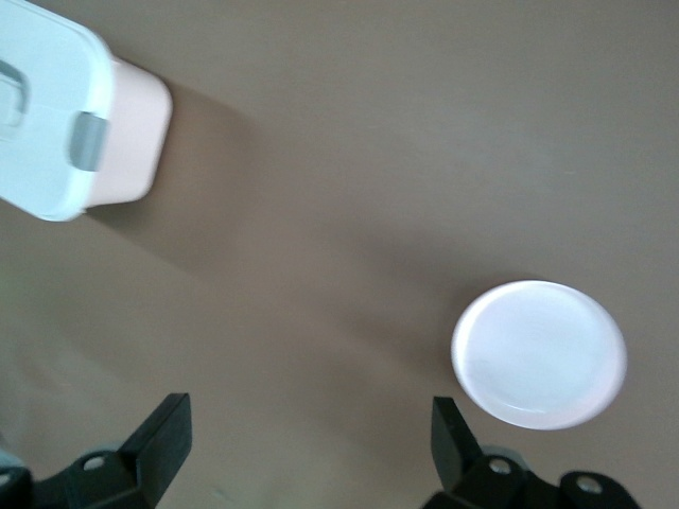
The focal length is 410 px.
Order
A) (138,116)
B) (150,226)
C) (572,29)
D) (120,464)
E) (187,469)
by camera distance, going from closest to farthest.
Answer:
(120,464) < (572,29) < (138,116) < (150,226) < (187,469)

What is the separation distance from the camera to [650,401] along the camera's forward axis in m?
0.475

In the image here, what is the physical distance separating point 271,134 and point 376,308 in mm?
283

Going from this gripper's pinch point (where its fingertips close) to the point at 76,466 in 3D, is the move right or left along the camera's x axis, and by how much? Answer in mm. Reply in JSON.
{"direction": "left", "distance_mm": 58}

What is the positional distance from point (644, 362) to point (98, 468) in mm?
558

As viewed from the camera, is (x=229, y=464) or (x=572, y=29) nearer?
(x=572, y=29)

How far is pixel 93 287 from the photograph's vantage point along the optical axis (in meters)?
0.712

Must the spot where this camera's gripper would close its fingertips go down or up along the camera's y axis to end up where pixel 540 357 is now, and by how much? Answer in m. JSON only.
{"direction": "down", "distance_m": 0.065}

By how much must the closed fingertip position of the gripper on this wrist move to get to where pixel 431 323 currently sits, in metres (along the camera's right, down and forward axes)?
(0.128, 0.030, 0.378)

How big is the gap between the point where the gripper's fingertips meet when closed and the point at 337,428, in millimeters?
480

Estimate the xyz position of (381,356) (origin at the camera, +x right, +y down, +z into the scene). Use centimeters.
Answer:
(5.4, 13.9, 56.8)

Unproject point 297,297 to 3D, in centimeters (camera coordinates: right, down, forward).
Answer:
(-6.4, 6.0, 59.5)

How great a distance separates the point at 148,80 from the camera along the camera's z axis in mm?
557

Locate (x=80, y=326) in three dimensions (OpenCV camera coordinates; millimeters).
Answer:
(-473, 126, 734)

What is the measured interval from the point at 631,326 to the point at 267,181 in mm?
493

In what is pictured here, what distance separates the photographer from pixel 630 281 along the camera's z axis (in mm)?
465

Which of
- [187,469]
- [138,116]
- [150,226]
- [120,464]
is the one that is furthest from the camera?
[187,469]

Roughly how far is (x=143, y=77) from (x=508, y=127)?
47.5 cm

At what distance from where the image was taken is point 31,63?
1.598 feet

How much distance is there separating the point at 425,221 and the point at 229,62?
0.356 m

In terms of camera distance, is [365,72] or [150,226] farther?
[150,226]

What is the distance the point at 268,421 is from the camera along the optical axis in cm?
63.7

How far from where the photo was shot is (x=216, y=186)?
611 millimetres

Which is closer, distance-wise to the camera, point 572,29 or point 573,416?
point 572,29

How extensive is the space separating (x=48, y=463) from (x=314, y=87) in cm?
88.1

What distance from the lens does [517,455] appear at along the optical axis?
0.528 meters

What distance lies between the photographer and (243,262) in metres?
0.614
